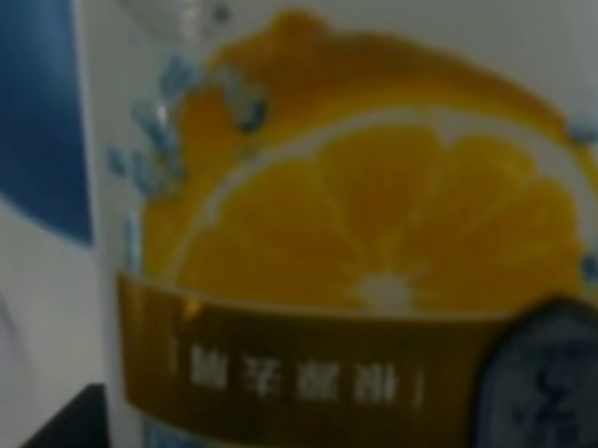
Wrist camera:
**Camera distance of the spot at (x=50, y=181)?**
31.8 centimeters

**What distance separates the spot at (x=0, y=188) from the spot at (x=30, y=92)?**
3.1 centimeters

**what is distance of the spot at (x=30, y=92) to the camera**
31.3 centimeters

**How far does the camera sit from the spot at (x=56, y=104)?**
31.1 centimeters

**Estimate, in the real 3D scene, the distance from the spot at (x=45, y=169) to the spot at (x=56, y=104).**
2.0 centimeters

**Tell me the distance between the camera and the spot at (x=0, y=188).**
32.2 centimeters

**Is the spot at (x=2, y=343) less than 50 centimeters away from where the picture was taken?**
yes

